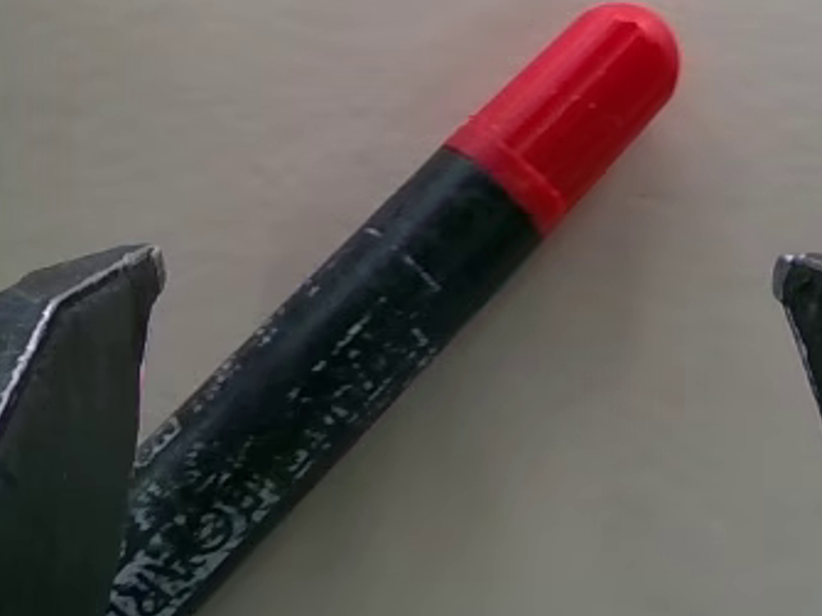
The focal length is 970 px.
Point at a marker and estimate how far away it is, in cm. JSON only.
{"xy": [288, 406], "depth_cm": 11.5}
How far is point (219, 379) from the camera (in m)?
0.119
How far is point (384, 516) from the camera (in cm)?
12.6
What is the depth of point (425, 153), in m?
0.138
